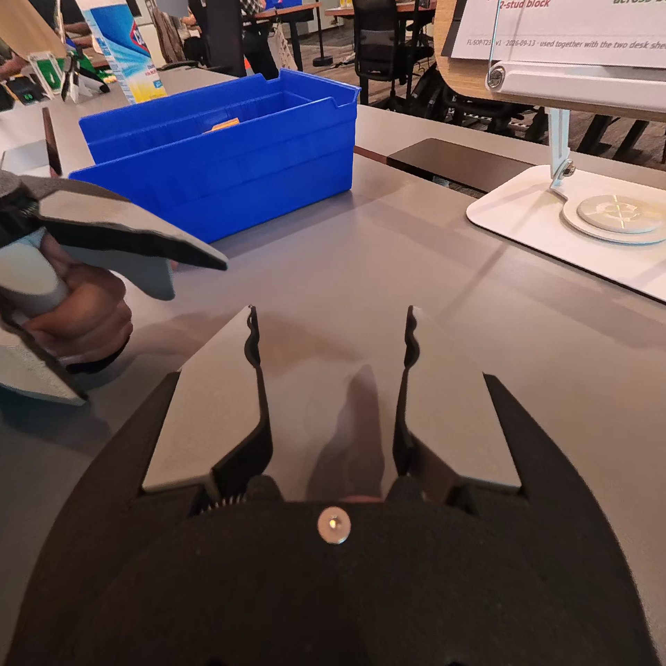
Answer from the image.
For this image, determine the depth of the blue bin at (253, 180).
1. 0.465m
2. 0.189m
3. 0.120m
4. 0.296m
4. 0.296m
Work out how far the blue-and-white canister at (124, 50) is from the camera's viewpoint.
1. 0.560m
2. 0.123m
3. 1.198m
4. 0.262m
1. 0.560m
How far does the printed sheet at (577, 33) lie from the point of view of this shot?
1. 0.333m
2. 0.038m
3. 0.162m
4. 0.078m
3. 0.162m
Please tell me the depth of the spot at (281, 364) as seen from the camera.
1. 0.352m
2. 0.589m
3. 0.210m
4. 0.125m
3. 0.210m
Camera-to-spot at (363, 58) range?
1. 2.379m
2. 1.426m
1. 2.379m
Give me the depth of the spot at (471, 487).
1. 0.236m
2. 0.030m
3. 0.060m
4. 0.119m
3. 0.060m
